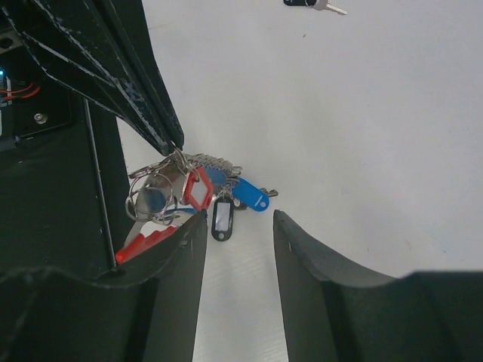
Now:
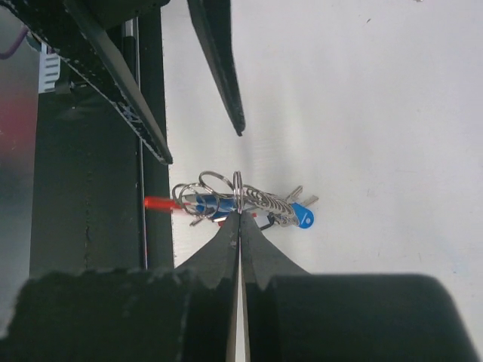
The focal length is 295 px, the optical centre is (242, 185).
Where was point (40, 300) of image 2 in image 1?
on the gripper
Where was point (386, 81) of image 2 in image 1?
[333, 84]
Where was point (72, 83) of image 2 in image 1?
[16, 137]
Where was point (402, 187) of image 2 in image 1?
[373, 179]
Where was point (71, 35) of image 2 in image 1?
moved
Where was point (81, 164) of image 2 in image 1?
[35, 220]
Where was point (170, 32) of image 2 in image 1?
hidden
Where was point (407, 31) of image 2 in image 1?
[340, 40]
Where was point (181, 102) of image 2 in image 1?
[137, 137]
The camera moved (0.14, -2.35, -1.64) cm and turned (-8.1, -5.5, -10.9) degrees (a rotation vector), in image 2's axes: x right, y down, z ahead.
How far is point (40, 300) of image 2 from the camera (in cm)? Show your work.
Match in image 1: it moves with the camera, so can't triangulate
Depth by eye ≈ 3.2 cm
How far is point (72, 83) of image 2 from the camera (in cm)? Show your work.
Match in image 1: (16, 137)
Lens distortion: small
Without the rotation = (16, 137) rotated by (8.1, 5.5, 10.9) degrees = (66, 59)
Disparity in y = 59 − 83 = -24 px
Pixels from centre = 59 − 185 = -126 px
Depth = (focal length × move down − pixels from centre × move ahead) ÷ disparity = (295 × (-2.35) − (-126) × (-1.64)) ÷ (-24) = (-693.25 − 206.64) ÷ (-24) = -899.89 ÷ (-24) = 37.5 cm
